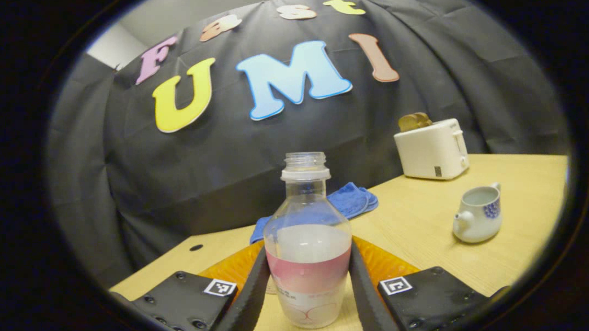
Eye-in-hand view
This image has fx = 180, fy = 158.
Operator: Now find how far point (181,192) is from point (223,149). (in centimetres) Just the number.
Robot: 27.7
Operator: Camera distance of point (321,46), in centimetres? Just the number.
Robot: 53.8
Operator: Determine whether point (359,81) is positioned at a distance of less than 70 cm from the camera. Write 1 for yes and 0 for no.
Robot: 1
